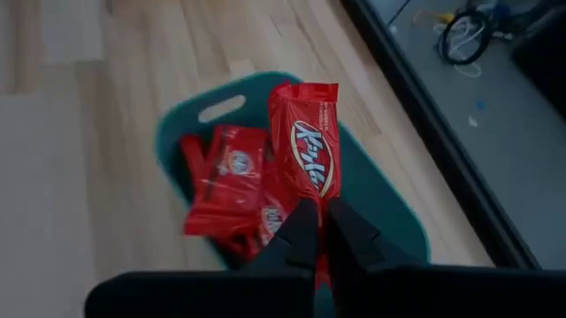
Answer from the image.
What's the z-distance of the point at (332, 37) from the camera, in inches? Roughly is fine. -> 12 inches
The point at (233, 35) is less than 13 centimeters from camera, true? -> no
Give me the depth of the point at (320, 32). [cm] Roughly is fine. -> 31 centimeters
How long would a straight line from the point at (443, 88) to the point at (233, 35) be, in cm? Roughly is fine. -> 164 centimeters
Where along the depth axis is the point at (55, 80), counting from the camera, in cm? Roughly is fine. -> 21 centimeters
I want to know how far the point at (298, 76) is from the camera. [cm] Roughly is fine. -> 27 centimeters
